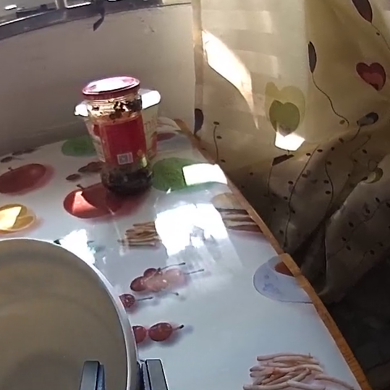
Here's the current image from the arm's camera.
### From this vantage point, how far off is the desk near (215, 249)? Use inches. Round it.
15 in

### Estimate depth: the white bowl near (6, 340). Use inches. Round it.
5 in

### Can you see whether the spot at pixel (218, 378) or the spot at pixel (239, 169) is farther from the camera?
The spot at pixel (239, 169)

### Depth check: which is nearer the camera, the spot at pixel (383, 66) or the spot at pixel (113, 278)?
The spot at pixel (113, 278)

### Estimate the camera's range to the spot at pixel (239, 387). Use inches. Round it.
10 in

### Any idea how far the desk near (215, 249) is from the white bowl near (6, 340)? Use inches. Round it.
10 in

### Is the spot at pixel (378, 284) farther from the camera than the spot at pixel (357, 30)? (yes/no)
Yes

